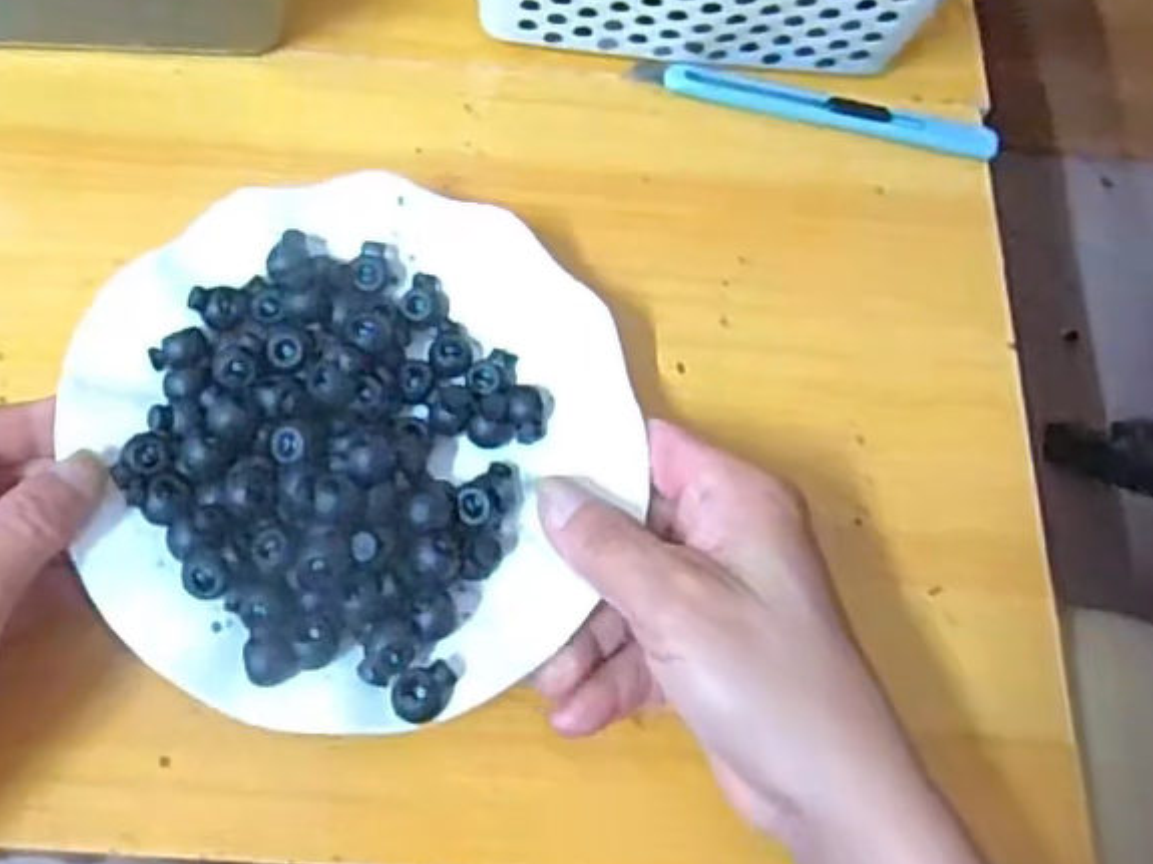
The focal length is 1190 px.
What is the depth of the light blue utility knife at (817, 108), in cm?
48.4
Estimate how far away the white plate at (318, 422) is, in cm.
38.8
